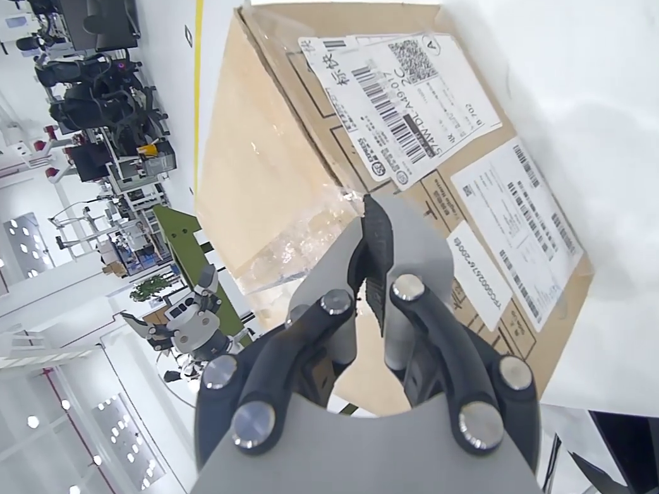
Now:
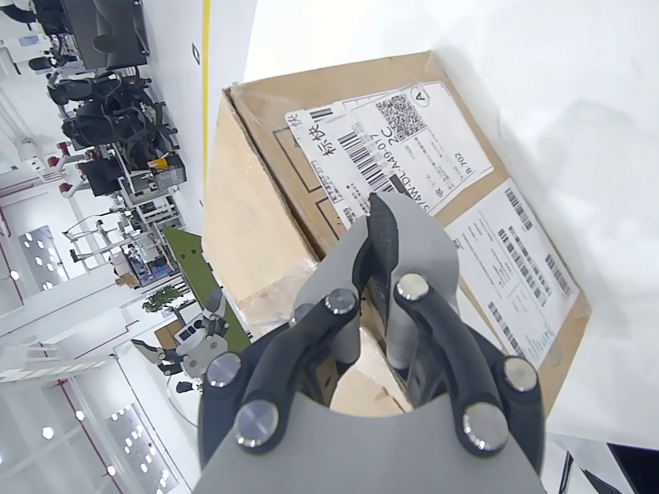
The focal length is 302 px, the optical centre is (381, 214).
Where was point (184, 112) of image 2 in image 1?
[175, 97]
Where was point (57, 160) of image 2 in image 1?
[44, 144]
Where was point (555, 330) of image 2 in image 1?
[562, 284]
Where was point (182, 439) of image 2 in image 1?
[170, 429]
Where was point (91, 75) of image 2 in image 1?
[80, 57]
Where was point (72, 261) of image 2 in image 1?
[58, 249]
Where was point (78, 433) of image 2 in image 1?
[64, 422]
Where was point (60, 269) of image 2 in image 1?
[46, 257]
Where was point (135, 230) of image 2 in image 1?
[123, 218]
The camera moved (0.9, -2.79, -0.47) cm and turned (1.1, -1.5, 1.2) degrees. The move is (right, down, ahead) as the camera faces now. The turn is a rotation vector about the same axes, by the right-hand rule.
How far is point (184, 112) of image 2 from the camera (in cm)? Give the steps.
Same point in image 1: (175, 97)
Lens distortion: small
With the camera's turn undone = (175, 97) rotated by (-1.1, 1.5, -1.2) degrees = (185, 110)
Parallax in y = 110 - 112 = -2 px, too small to triangulate
Depth ≈ 314.3 cm
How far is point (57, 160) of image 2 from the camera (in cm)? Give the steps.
Same point in image 1: (44, 144)
Lens distortion: too large to triangulate
Depth ≈ 407.5 cm
